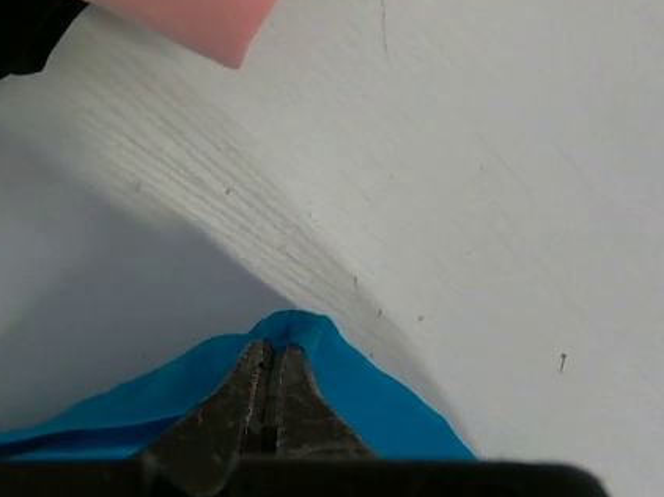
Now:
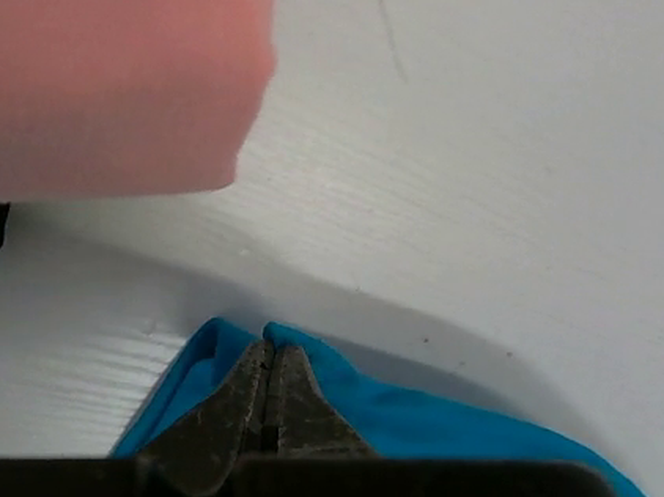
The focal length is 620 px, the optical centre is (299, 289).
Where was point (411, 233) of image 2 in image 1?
[364, 182]
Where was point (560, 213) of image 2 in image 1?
[485, 208]
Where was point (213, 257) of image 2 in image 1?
[203, 144]
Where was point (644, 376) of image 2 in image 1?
[528, 379]
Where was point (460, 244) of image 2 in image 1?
[400, 205]
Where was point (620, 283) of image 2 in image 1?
[522, 287]
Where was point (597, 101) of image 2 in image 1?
[529, 126]
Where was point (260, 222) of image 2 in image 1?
[248, 129]
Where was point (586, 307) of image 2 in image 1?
[491, 298]
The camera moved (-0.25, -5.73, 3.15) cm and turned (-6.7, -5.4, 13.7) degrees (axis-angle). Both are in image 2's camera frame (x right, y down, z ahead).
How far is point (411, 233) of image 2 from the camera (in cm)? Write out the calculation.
Same point in image 1: (364, 182)
Lens distortion: small
Corrected for the turn = (364, 182) rotated by (6.7, 5.4, -13.7) degrees = (389, 84)
Parallax in y = 84 - 233 = -149 px
Pixels from centre = 84 - 289 = -205 px
Depth = (focal length * move down - pixels from centre * move ahead) / parallax = (620 * (-5.73) - (-205) * 3.15) / (-149) = (-3552.6 - (-645.75)) / (-149) = -2906.85 / (-149) = 19.5 cm
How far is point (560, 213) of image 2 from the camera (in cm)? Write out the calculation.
Same point in image 1: (485, 208)
Lens distortion: small
Corrected for the turn = (485, 208) rotated by (6.7, 5.4, -13.7) degrees = (521, 77)
Parallax in y = 77 - 213 = -136 px
Pixels from centre = 77 - 289 = -212 px
Depth = (focal length * move down - pixels from centre * move ahead) / parallax = (620 * (-5.73) - (-212) * 3.15) / (-136) = (-3552.6 - (-667.8)) / (-136) = -2884.8 / (-136) = 21.2 cm
